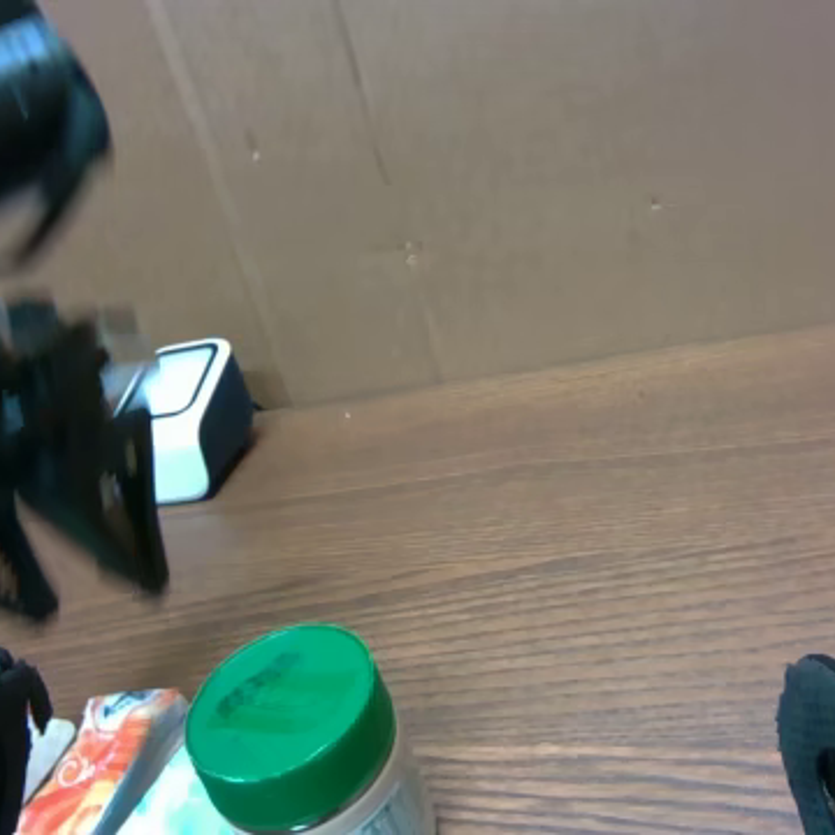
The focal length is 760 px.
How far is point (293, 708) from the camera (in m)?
0.242
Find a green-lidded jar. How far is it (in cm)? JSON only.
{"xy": [302, 761], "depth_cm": 22.2}
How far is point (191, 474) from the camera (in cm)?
57.3
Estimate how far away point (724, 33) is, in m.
0.498
